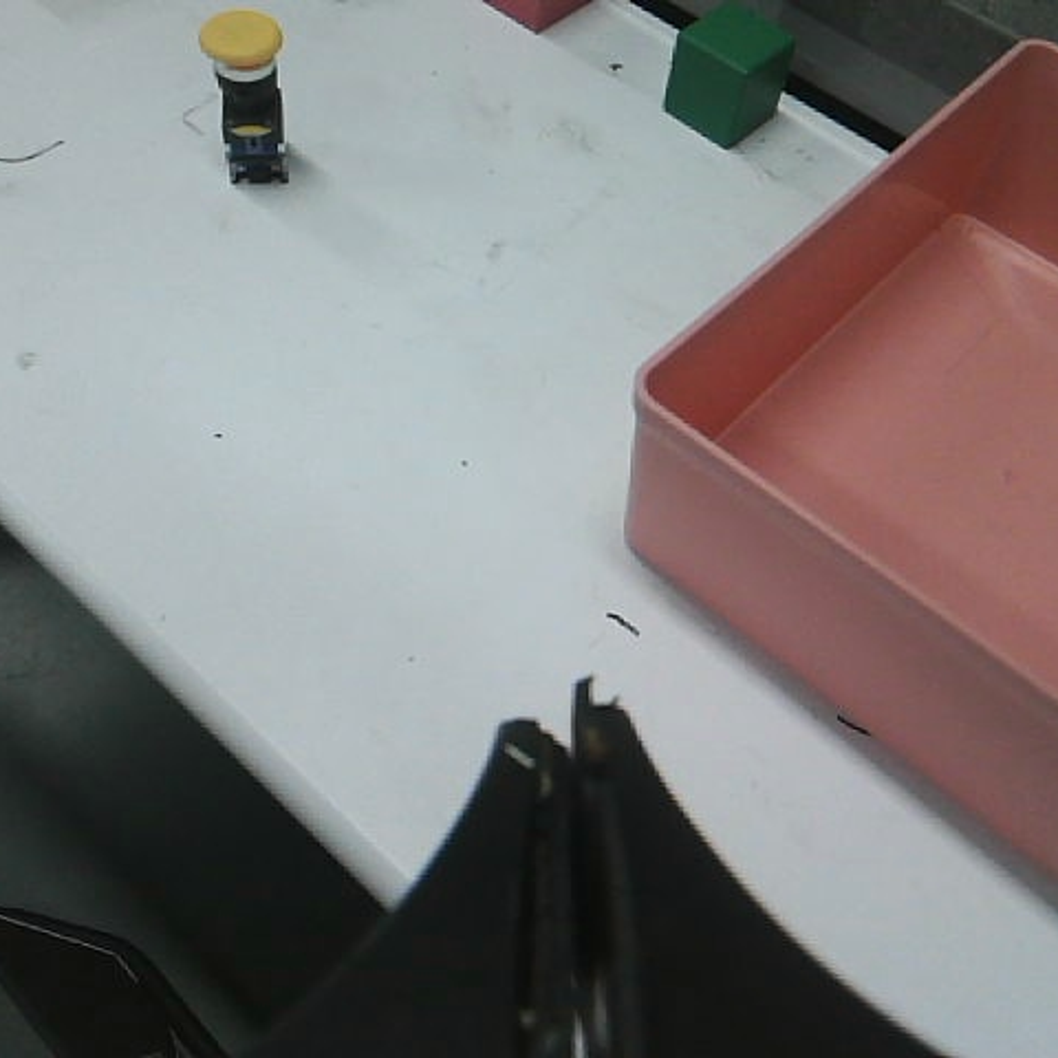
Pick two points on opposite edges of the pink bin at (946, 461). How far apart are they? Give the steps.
Actual span ≈ 28.5 cm
Opposite edges: (943, 113), (943, 785)
Span in the image = 785 - 113 = 672 px
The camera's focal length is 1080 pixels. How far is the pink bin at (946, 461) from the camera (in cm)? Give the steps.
Distance from the camera = focal length × actual span / span in the image = 1080 × 28.5 / 672 = 45.8 cm
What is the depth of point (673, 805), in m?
0.092
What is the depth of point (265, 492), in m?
0.461
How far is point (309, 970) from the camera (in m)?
1.029
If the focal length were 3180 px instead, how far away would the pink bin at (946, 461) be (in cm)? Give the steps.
Distance from the camera = focal length × actual span / span in the image = 3180 × 28.5 / 672 = 134.9 cm
